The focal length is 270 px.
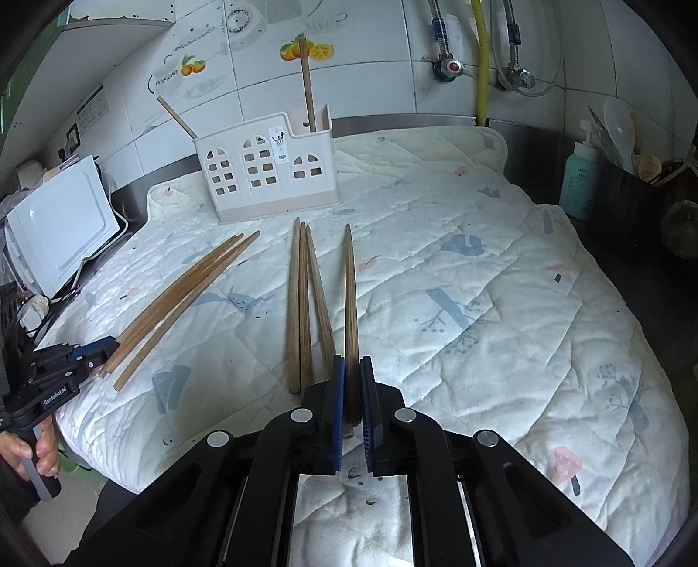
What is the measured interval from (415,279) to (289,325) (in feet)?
0.342

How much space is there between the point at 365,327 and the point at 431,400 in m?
0.067

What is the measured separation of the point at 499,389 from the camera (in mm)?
128

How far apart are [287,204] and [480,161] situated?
1.153 ft

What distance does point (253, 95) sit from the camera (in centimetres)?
38.9

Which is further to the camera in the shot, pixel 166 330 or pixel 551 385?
pixel 166 330

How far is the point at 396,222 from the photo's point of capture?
11.61 inches

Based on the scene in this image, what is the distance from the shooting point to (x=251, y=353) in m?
0.176

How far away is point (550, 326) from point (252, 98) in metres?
0.577

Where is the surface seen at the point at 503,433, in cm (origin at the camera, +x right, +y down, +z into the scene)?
(8.0, 7.0, 10.8)

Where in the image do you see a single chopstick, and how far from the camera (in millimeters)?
[350, 288], 207 millimeters

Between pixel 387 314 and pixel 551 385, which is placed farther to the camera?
pixel 387 314

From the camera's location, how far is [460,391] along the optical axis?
5.26 inches

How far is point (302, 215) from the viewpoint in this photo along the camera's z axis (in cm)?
34.0

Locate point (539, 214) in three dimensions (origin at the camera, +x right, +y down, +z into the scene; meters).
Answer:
(0.239, -0.103, 0.261)

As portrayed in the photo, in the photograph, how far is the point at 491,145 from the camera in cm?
37.6

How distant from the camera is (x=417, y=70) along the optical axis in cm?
33.8

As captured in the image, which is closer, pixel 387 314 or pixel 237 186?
pixel 387 314
